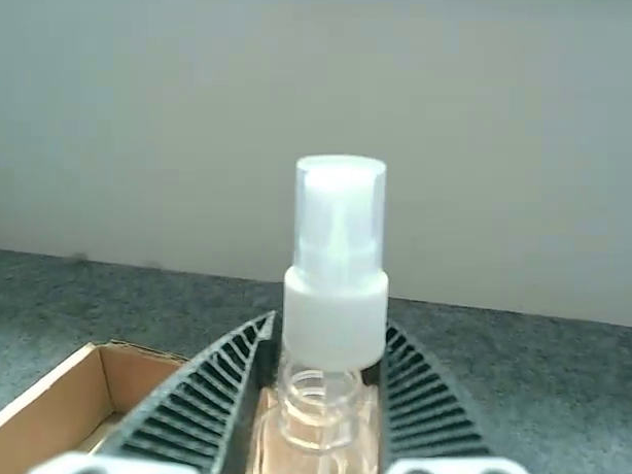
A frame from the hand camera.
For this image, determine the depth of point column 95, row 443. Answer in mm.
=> ~214 millimetres.
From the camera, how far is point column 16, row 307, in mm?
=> ~313 millimetres.
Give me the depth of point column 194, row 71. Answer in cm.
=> ~30 centimetres.
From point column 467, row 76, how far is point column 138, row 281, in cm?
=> ~27 centimetres.
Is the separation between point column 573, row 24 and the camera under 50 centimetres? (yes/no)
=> Yes.
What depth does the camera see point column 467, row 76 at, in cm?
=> ~28 centimetres.
